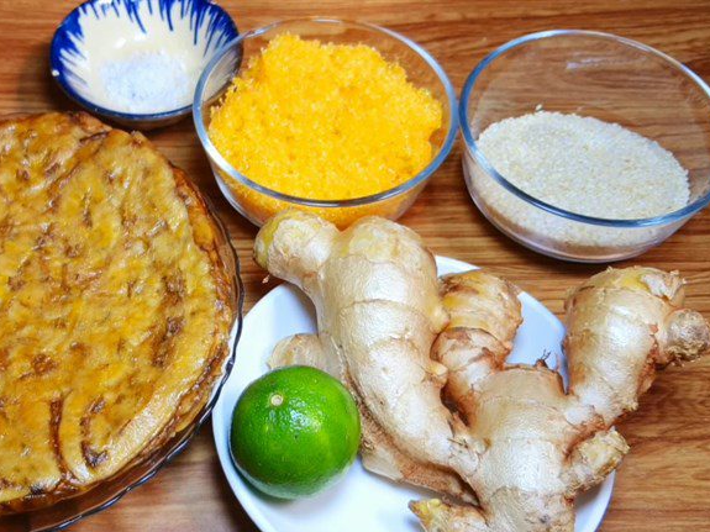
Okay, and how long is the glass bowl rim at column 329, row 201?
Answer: roughly 11.5 cm
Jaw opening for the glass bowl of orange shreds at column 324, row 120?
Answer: roughly 11.6 cm
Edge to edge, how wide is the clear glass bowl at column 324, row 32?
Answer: roughly 11.9 cm
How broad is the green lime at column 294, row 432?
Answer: roughly 4.8 cm
